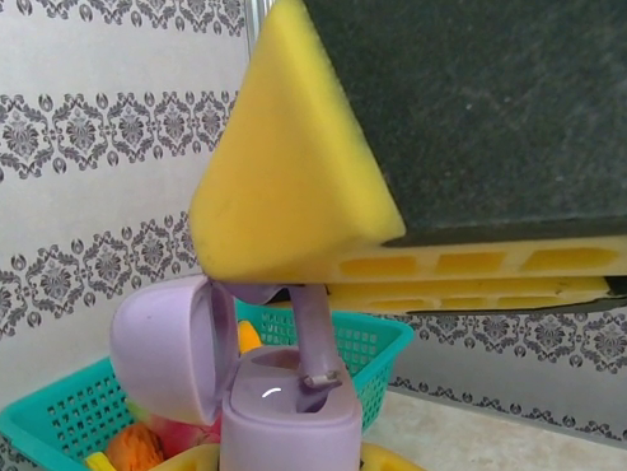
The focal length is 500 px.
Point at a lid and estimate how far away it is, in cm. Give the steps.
Location: (173, 331)
Endpoints: (174, 280), (174, 419)
Span in pixels = 419 - 280 = 139 px
Physical span: about 2.2 cm
Depth = focal length * physical span / span in pixels = 500 * 2.2 / 139 = 7.9 cm
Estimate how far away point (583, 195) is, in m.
0.047
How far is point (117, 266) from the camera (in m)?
0.535
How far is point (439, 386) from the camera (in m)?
0.672
